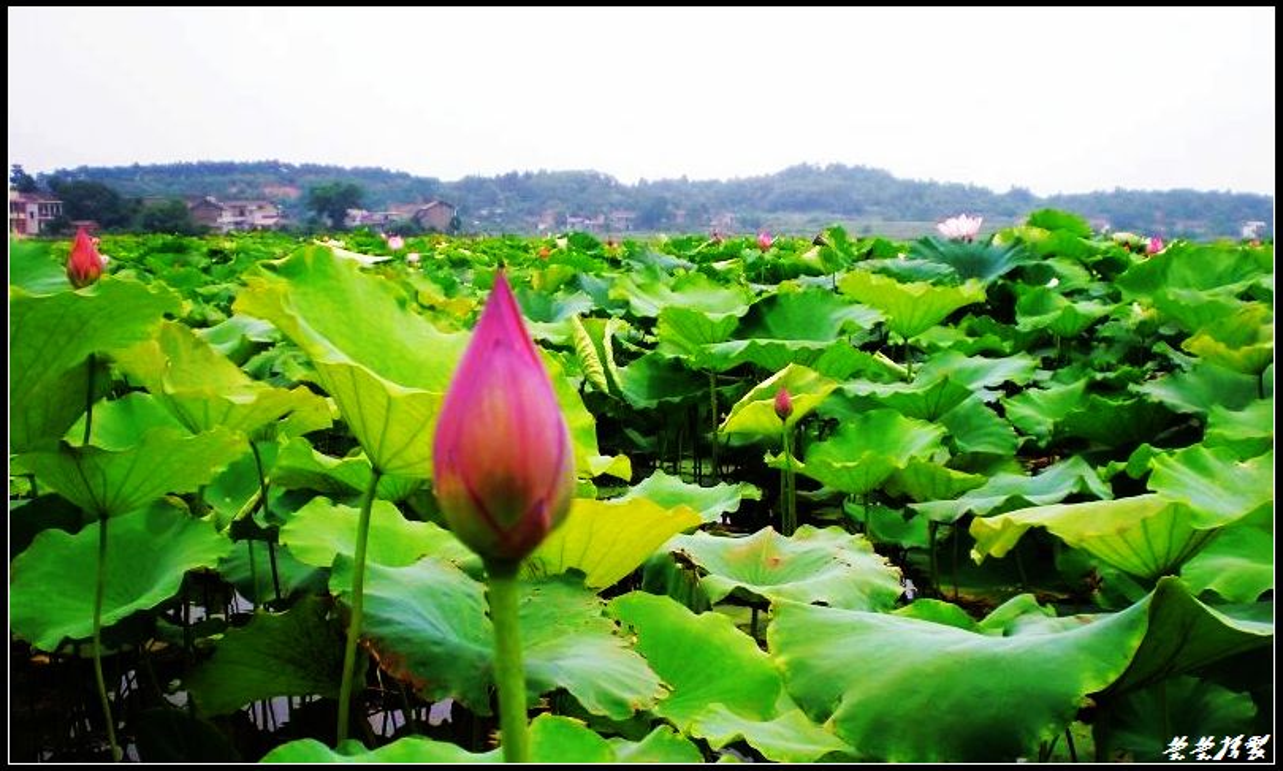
> I'm curious how wide the pink lotus bud located at <502, 440> is.
64 millimeters
> What's the overall length of the pink lotus bud located at <502, 440>?
135 millimeters
